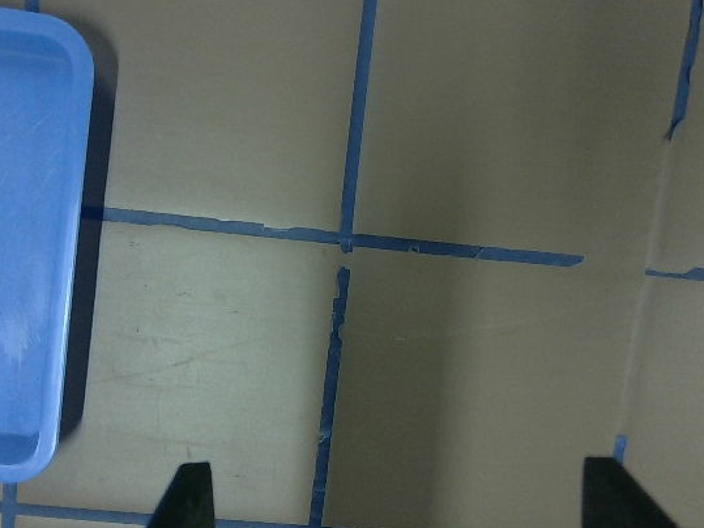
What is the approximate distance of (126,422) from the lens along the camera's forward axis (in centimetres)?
49.2

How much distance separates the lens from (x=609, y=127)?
1.484 ft

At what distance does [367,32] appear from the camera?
0.428 m

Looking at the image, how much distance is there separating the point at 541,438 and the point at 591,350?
0.085m

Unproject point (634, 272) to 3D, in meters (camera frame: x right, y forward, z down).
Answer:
(0.222, 0.482, 0.007)

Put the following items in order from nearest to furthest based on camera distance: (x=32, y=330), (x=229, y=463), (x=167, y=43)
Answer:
(x=167, y=43) → (x=32, y=330) → (x=229, y=463)

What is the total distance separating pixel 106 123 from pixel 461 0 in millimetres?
266

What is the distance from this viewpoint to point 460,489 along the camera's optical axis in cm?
52.4

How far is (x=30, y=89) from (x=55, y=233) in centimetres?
10.1

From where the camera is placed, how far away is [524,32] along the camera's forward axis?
43.2 cm

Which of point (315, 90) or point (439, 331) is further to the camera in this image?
point (439, 331)

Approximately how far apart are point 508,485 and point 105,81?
1.484 feet

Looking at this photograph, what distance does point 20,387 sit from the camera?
466mm

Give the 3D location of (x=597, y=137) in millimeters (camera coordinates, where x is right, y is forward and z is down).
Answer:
(183, 454, -94)

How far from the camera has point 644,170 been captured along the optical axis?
0.462m

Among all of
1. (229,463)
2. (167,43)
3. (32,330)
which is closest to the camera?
(167,43)

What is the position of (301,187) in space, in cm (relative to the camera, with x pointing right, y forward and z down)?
(-3.8, 45.2, -5.7)

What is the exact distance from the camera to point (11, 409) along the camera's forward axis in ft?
1.527

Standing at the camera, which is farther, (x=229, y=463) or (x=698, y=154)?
(x=229, y=463)

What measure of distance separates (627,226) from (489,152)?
12.5 centimetres

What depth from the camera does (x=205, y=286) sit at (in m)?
0.467

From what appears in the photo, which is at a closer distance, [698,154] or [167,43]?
[167,43]

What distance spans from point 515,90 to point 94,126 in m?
0.303
